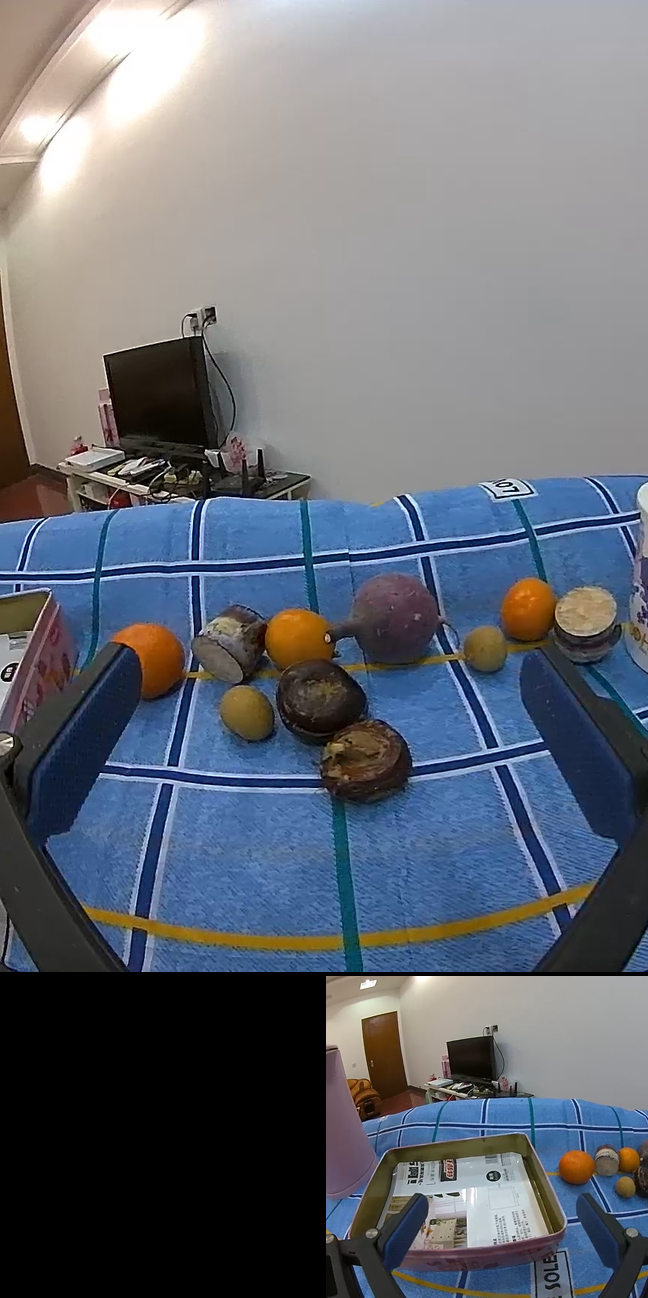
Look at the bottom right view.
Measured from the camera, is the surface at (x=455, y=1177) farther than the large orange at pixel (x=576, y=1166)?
Yes

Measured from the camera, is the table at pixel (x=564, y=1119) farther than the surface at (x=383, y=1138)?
No

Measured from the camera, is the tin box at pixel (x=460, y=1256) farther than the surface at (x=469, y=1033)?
No

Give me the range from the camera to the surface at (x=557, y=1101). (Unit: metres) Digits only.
0.283

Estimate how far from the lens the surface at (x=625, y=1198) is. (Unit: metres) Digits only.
0.166

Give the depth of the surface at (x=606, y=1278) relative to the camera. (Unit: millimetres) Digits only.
93

